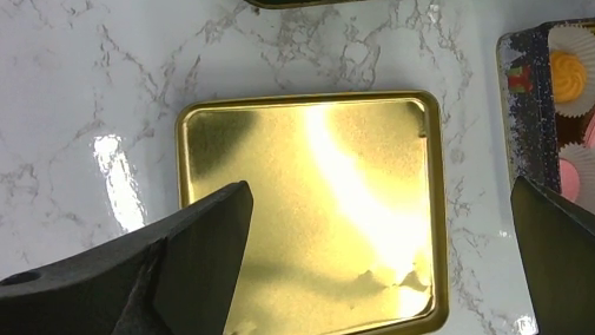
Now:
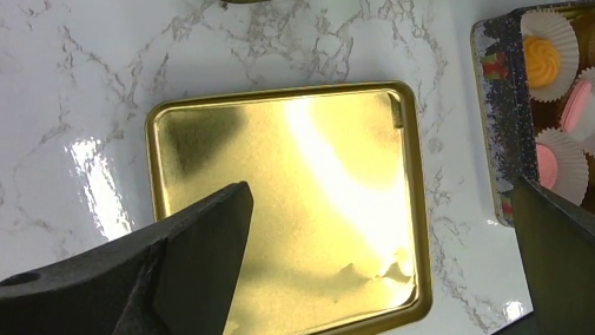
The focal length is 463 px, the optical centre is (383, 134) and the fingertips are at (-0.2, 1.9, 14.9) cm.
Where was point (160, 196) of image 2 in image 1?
[186, 195]
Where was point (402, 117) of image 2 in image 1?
[425, 126]
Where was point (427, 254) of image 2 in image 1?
[445, 264]
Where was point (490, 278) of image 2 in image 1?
[507, 293]
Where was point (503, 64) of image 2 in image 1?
[529, 77]
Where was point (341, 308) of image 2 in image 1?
[357, 315]
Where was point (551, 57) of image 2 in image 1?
[578, 72]
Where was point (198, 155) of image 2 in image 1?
[225, 156]
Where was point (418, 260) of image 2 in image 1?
[436, 270]
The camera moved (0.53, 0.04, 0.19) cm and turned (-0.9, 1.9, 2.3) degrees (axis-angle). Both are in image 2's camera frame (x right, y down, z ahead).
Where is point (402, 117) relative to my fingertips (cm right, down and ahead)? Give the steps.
In image 1: (425, 126)
Lens distortion: small
Without the rotation = (425, 126) rotated by (0.9, -1.9, -2.3) degrees = (409, 117)
Disparity in x = 409 - 402 = 7 px, too small to triangulate
Depth by eye: about 33.6 cm
Right of the camera = (x - centre x) * depth / focal length = (402 - 383) * 33.6 / 463 = 1.4 cm
Down from the camera = (y - centre y) * depth / focal length = (117 - 134) * 33.6 / 463 = -1.2 cm
From the fingertips = (right, down, depth) - fingertips = (1.4, -1.2, 33.6) - (-0.2, 1.9, 14.9) = (1.6, -3.1, 18.7) cm
Between the fingers? no
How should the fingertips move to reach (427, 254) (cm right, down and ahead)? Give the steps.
In image 1: (445, 264)
Lens distortion: small
Without the rotation = (445, 264) rotated by (0.9, -1.9, -2.3) degrees = (434, 253)
Disparity in x = 434 - 427 = 7 px, too small to triangulate
Depth by eye: about 33.9 cm
Right of the camera = (x - centre x) * depth / focal length = (427 - 383) * 33.9 / 463 = 3.2 cm
Down from the camera = (y - centre y) * depth / focal length = (254 - 134) * 33.9 / 463 = 8.8 cm
From the fingertips = (right, down, depth) - fingertips = (3.2, 8.8, 33.9) - (-0.2, 1.9, 14.9) = (3.4, 6.9, 19.0) cm
Between the fingers? no
